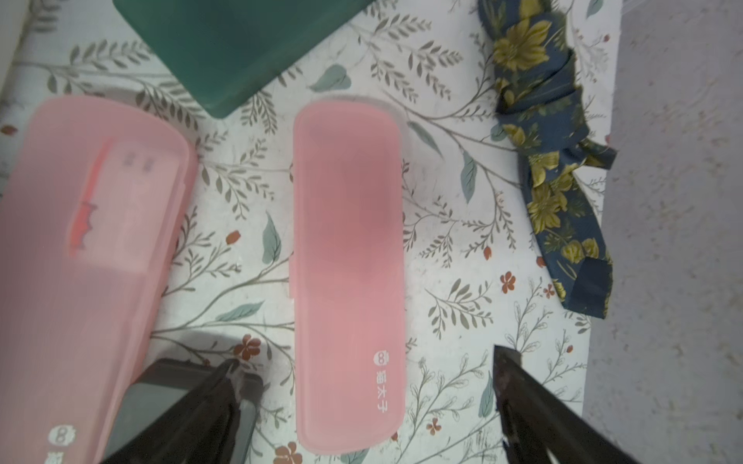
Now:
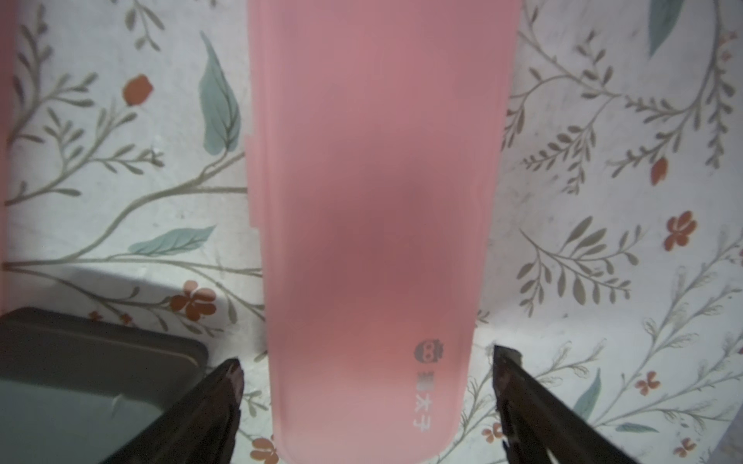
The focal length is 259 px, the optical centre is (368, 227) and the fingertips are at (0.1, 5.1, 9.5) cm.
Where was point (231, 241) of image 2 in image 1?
[272, 309]
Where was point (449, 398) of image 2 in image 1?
[396, 388]
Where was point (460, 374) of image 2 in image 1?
[401, 373]
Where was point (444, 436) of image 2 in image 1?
[397, 417]
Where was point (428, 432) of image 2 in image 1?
[387, 413]
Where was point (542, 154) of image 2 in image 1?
[428, 249]
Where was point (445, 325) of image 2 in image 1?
[389, 340]
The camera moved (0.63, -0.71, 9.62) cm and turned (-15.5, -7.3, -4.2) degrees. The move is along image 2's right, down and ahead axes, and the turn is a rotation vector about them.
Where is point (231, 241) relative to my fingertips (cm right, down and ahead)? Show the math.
In image 1: (272, 309)
Lens distortion: small
Without the rotation = (272, 309) rotated by (15.5, 7.3, 4.2) degrees = (309, 229)
Parallax in x = 309 - 231 = 78 px
Pixels from centre = 309 - 368 = -59 px
Depth = (focal length * move right - pixels from centre * move ahead) / parallax = (259 * 0.63 - (-59) * 9.62) / 78 = (163.17 - (-567.58)) / 78 = 730.75 / 78 = 9.4 cm
Right of the camera = (x - centre x) * depth / focal length = (231 - 368) * 9.4 / 259 = -5.0 cm
Down from the camera = (y - centre y) * depth / focal length = (241 - 227) * 9.4 / 259 = 0.5 cm
Offset = (right, down, depth) - fingertips = (-5.0, 0.5, 9.4) - (0.1, 5.1, 9.5) = (-5.1, -4.6, -0.1) cm
Between the fingers? no
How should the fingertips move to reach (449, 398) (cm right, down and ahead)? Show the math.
In image 1: (396, 388)
Lens distortion: small
Without the rotation = (396, 388) rotated by (15.5, 7.3, 4.2) degrees = (416, 307)
Parallax in y = 307 - 398 = -91 px
Pixels from centre = 307 - 227 = 80 px
Depth = (focal length * move down - pixels from centre * move ahead) / parallax = (259 * (-0.71) - 80 * 9.62) / (-91) = (-183.89 - 769.6) / (-91) = -953.49 / (-91) = 10.5 cm
Right of the camera ~ 3.3 cm
Down from the camera ~ 6.5 cm
Offset = (right, down, depth) - fingertips = (3.3, 6.5, 10.5) - (0.1, 5.1, 9.5) = (3.2, 1.4, 1.0) cm
Between the fingers? maybe
